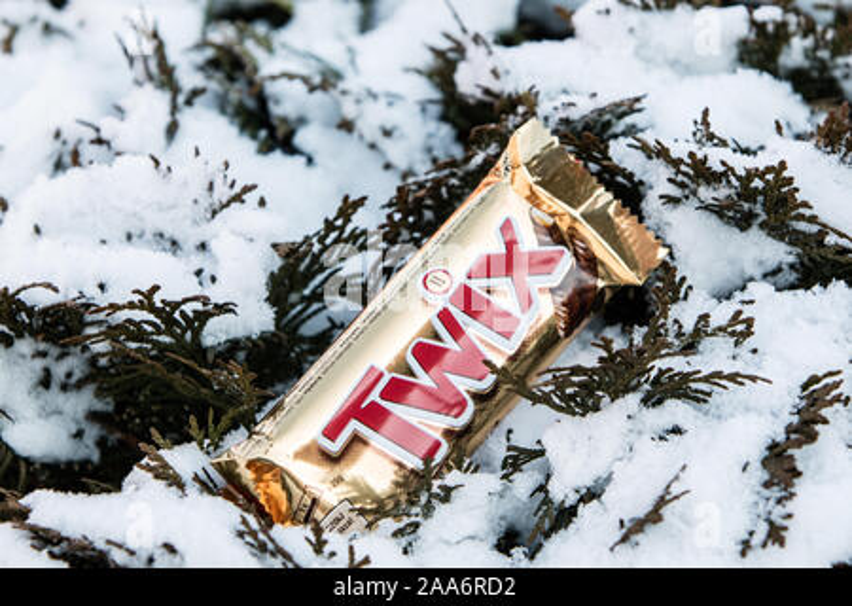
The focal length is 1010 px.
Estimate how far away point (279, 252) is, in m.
0.31
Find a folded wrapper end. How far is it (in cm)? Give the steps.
Pixel: (582, 205)
Endpoints: (512, 137), (650, 271)
Span in pixels = √((650 - 512)² + (271 - 137)²) = 192 px
True span ≈ 5.6 cm
Distance = focal length × true span / span in pixels = 1010 × 5.6 / 192 = 29.5 cm
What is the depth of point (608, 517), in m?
0.27
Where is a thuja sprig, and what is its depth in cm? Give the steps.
Pixel: (642, 360)
Endpoints: (519, 394), (752, 324)
Span in pixels = √((752 - 519)² + (394 - 324)²) = 243 px
True span ≈ 6.6 cm
Distance = focal length × true span / span in pixels = 1010 × 6.6 / 243 = 27.4 cm
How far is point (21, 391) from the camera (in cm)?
30.4
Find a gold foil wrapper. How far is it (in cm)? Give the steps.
Pixel: (445, 339)
Endpoints: (267, 510), (601, 188)
Span in pixels = √((601 - 267)² + (510 - 188)²) = 464 px
True span ≈ 13.1 cm
Distance = focal length × true span / span in pixels = 1010 × 13.1 / 464 = 28.5 cm
